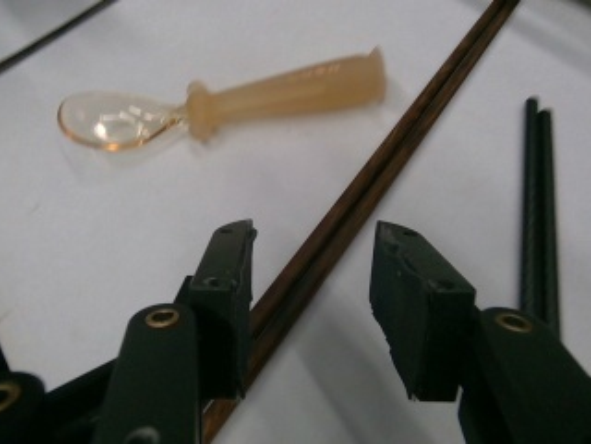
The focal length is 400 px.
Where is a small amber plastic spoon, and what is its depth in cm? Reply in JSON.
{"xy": [111, 121], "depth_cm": 17.2}
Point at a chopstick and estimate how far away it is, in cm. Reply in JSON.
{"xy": [538, 243], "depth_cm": 12.9}
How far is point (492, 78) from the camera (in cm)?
16.2
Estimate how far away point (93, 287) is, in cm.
14.3
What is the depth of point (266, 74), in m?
0.178
